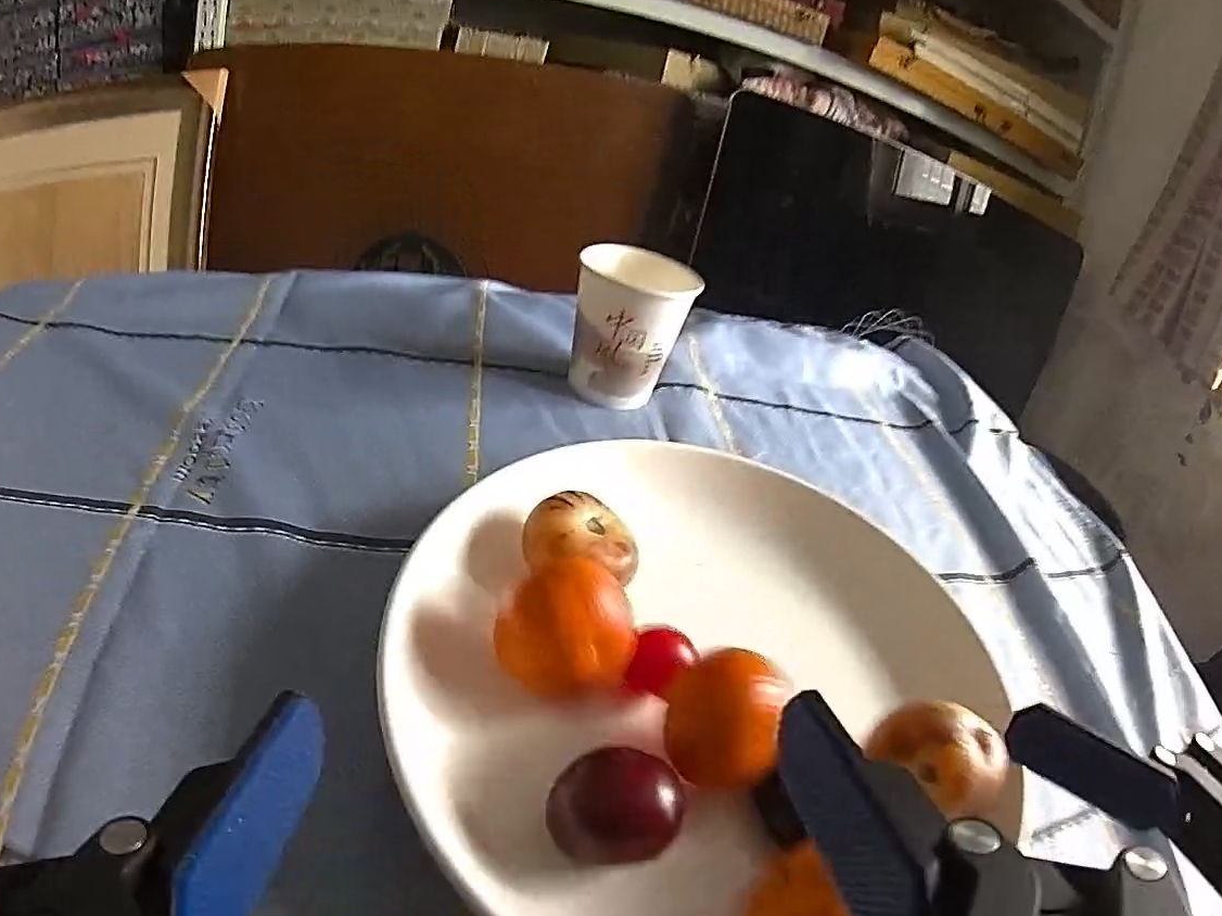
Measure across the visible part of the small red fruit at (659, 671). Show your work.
Physical size ≈ 2.4 cm
Endpoints: (653, 695), (672, 628)
Apparent size = √((672 − 653)² + (695 − 628)²) = 70 px
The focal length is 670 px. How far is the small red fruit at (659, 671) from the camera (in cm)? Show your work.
Depth = focal length × physical size / apparent size = 670 × 2.4 / 70 = 23.0 cm
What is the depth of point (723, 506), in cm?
31.3
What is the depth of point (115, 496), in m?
0.263
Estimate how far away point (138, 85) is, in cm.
80.9
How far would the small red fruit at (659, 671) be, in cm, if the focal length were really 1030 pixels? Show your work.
Depth = focal length × physical size / apparent size = 1030 × 2.4 / 70 = 35.3 cm
